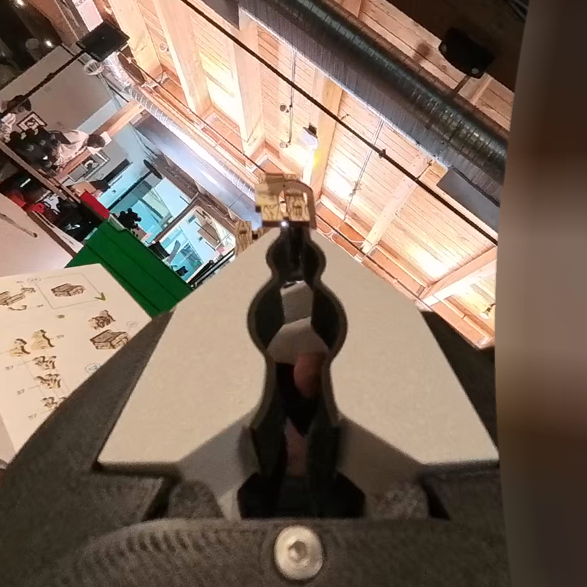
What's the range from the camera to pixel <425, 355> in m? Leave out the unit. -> 0.084
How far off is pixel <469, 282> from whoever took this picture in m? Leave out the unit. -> 4.917
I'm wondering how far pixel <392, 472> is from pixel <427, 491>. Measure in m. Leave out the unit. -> 0.006
